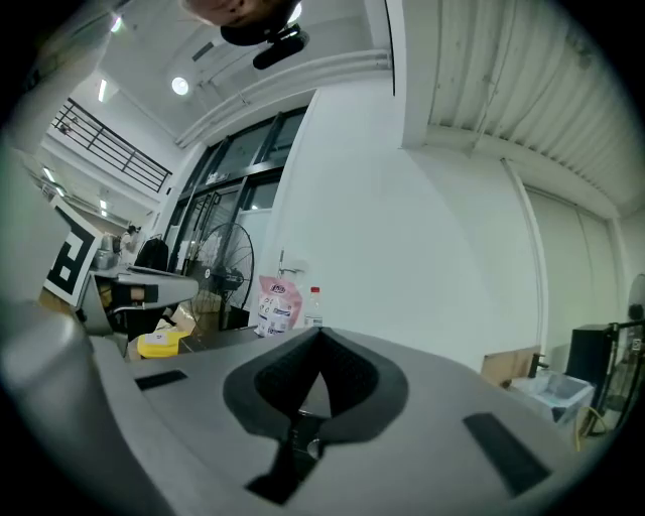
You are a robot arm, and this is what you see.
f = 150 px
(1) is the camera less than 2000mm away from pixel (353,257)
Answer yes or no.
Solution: Yes.
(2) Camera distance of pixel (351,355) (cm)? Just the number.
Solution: 7.5
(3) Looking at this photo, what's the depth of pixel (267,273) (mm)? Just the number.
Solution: 1173
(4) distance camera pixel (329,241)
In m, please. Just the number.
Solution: 1.100
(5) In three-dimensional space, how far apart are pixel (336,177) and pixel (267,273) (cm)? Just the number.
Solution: 99.1
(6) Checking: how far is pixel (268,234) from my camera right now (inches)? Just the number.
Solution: 50.3
